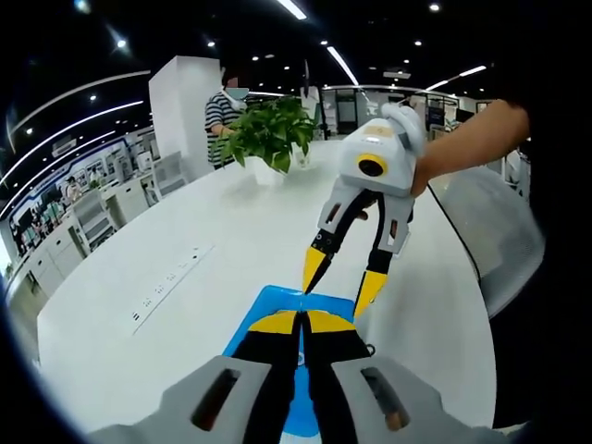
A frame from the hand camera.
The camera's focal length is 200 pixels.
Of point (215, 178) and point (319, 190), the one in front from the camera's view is point (319, 190).
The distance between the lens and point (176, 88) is 205.3 cm.
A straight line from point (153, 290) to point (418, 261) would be 53.9 cm long.
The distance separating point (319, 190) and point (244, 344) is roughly 61.8 cm.
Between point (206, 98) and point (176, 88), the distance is 62.2 cm.
